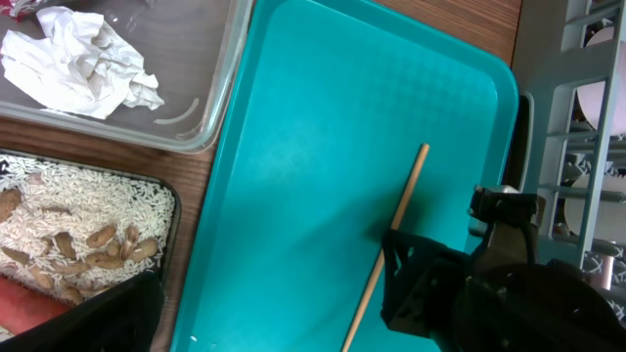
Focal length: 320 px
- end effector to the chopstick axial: 23.6cm
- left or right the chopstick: right
